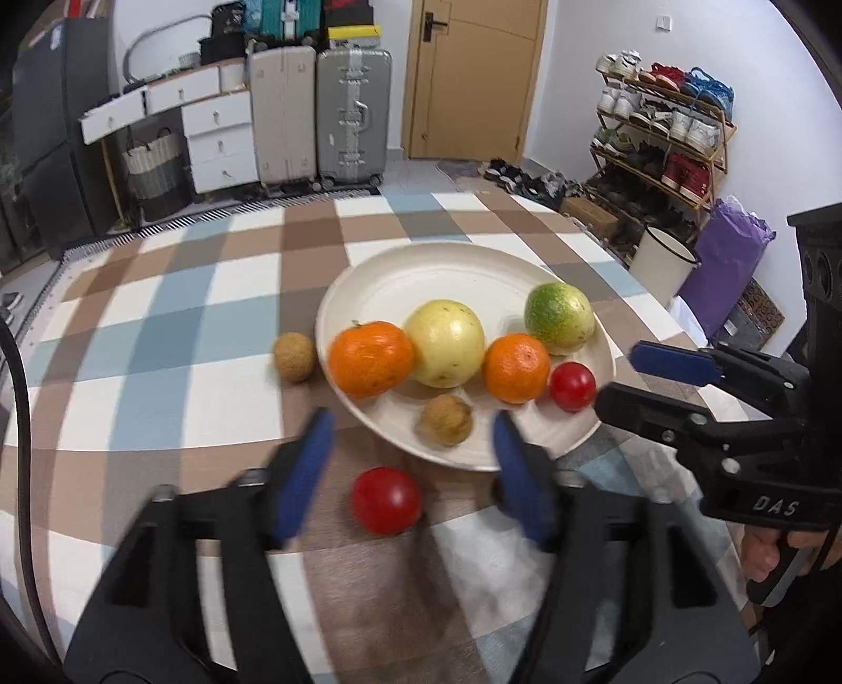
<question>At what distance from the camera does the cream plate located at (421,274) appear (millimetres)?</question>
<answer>Approx. 267 mm.</answer>
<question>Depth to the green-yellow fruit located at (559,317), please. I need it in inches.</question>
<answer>Approx. 7.7 in.</answer>
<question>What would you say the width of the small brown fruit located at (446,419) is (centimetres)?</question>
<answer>Approx. 2.8 cm.</answer>
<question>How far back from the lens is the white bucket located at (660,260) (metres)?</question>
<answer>Approx. 0.876 m.</answer>
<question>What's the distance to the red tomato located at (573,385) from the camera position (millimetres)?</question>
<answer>Approx. 169 mm.</answer>
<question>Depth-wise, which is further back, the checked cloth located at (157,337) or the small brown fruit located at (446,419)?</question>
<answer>The checked cloth.</answer>
